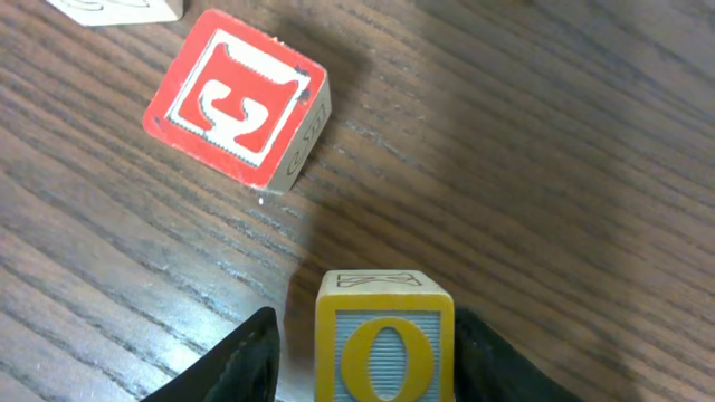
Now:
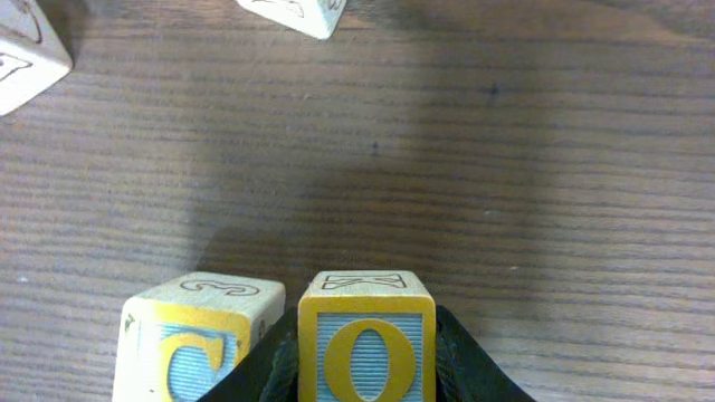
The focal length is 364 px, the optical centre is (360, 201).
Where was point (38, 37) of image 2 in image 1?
out of view
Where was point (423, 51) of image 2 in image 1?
out of view
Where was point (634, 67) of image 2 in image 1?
out of view
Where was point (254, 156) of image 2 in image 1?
out of view
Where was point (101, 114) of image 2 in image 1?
out of view
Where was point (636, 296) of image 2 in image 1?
out of view
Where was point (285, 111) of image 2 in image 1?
out of view
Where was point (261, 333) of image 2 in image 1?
on the gripper
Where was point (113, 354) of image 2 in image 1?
out of view
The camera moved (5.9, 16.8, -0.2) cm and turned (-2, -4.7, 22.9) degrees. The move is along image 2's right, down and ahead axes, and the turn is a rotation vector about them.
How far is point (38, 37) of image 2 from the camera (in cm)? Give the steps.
Match in image 1: out of view, so can't triangulate
Depth ≈ 10.3 cm
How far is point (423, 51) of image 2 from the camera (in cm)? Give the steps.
Match in image 1: out of view, so can't triangulate
Depth ≈ 10.7 cm
